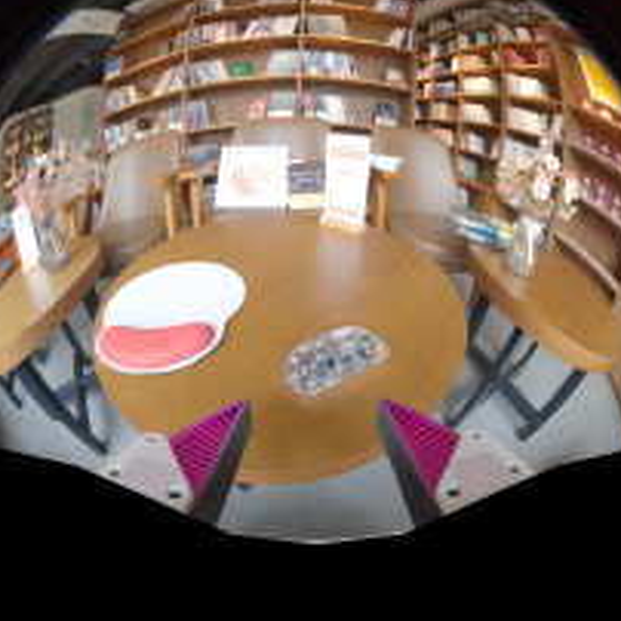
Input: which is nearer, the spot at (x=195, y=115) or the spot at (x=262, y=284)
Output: Pretty sure it's the spot at (x=262, y=284).
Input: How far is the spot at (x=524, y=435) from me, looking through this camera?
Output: 0.626 m from the camera.
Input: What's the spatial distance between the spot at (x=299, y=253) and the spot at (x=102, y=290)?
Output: It's about 1.421 m.
